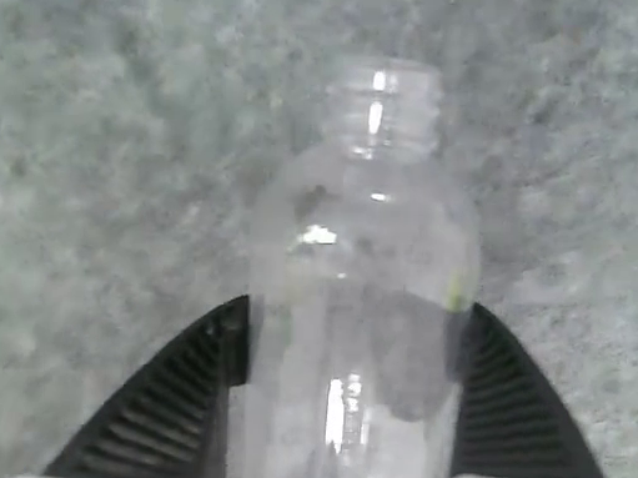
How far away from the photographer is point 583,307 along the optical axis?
0.512ft

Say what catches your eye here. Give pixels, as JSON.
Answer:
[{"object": "clear bottle", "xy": [361, 226]}]

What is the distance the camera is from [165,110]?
0.411ft

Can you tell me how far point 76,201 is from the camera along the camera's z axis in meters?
0.13

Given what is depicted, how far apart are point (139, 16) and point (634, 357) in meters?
0.16

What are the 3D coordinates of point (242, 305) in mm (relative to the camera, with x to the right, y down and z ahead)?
(-17, 15, 128)

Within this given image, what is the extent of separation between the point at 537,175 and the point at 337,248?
0.06 meters

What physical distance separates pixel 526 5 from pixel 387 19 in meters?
0.03

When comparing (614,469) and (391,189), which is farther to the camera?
(614,469)

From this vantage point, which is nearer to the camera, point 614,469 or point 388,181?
point 388,181

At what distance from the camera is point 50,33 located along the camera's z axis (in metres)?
0.12

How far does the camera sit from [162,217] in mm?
132

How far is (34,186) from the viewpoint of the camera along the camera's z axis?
4.98 inches

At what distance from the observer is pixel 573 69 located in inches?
5.33

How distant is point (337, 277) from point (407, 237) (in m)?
0.02

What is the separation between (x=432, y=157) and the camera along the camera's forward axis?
0.13 m

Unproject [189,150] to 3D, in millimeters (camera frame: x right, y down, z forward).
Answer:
(-30, -20, 129)

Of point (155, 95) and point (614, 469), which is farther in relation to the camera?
point (614, 469)
